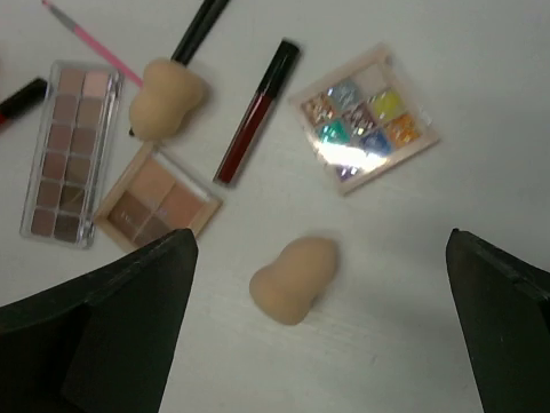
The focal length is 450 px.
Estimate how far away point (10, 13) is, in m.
0.344
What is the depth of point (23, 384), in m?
0.066
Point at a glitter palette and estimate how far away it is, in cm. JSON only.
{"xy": [364, 124], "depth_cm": 28.3}
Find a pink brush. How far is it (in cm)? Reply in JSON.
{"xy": [82, 34], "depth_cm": 32.9}
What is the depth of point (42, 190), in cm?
32.5
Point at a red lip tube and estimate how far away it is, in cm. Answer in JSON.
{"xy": [280, 69], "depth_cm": 28.8}
